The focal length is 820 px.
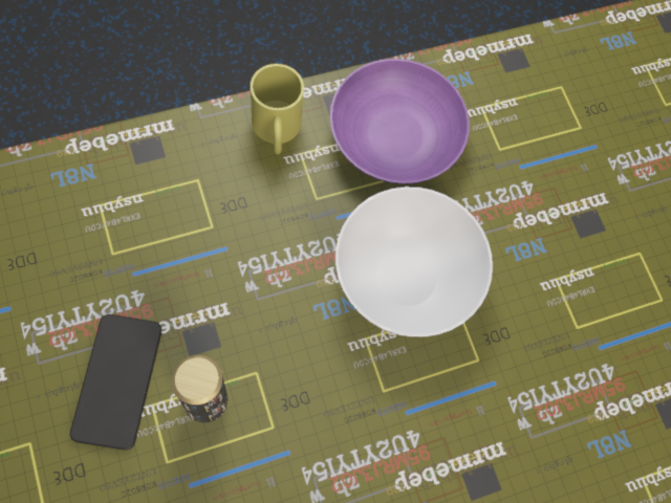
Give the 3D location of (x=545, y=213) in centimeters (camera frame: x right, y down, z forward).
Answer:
(28.9, -5.3, 111.9)

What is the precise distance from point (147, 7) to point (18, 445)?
1.340 m

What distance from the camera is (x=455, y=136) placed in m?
1.121

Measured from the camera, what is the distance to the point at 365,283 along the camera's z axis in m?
1.054

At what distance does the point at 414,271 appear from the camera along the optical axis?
107.0 centimetres

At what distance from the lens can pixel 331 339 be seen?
1.035 metres

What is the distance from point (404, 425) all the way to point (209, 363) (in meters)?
0.270

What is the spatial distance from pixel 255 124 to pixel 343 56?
971mm

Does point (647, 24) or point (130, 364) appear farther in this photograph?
point (647, 24)

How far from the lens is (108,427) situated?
0.970m

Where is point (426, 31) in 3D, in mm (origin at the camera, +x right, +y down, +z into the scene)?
(229, -553, 2060)

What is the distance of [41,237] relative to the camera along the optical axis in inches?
41.43

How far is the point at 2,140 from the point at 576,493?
4.801 feet

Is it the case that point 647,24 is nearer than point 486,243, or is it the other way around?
point 486,243

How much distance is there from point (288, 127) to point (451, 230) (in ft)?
0.833

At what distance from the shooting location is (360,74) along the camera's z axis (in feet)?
3.702

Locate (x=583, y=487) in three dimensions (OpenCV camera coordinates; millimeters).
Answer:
(304, 289, 994)

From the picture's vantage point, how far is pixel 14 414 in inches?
38.38

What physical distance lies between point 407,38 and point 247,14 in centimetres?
39.9

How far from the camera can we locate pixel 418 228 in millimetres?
1078
